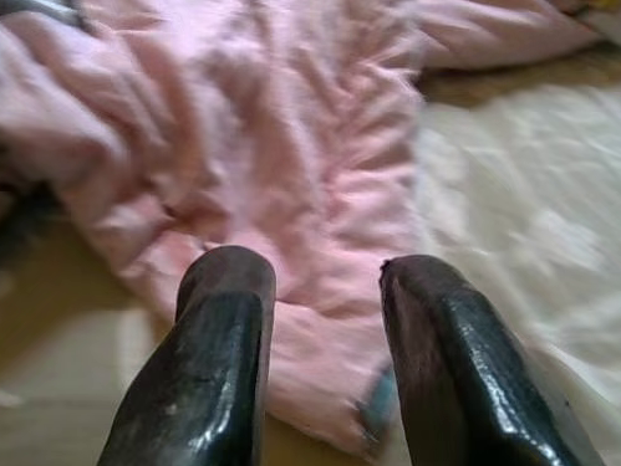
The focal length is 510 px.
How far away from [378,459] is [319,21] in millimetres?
246

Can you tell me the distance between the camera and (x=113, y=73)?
23.5 cm

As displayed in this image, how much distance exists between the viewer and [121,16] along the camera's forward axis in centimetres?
27.2

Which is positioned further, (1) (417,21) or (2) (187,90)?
(1) (417,21)

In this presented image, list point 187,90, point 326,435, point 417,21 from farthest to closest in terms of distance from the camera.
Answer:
point 417,21 > point 187,90 > point 326,435

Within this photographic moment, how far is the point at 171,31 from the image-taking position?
0.873 ft

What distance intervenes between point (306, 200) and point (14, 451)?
17.8 centimetres

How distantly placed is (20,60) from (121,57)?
47 mm

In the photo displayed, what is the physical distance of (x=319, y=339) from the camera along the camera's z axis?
0.221 m

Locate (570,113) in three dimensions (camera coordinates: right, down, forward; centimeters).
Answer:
(18.5, -8.5, 35.6)

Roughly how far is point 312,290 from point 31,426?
14.0cm

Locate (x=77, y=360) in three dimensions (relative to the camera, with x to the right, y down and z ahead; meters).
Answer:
(-0.109, 0.060, 0.228)

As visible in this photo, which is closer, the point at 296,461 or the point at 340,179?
the point at 296,461

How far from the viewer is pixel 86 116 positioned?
0.222 m

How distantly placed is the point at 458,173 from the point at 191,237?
17.3 cm

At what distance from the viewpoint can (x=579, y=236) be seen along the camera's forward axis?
0.296 metres

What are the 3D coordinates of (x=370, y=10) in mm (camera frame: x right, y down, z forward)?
(36, -135, 304)

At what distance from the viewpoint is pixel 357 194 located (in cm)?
26.7

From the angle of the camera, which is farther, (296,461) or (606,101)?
(606,101)

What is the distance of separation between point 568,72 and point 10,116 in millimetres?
373

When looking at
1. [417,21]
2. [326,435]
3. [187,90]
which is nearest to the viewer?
[326,435]

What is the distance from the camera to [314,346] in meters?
0.220

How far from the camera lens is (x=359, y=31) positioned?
0.995ft
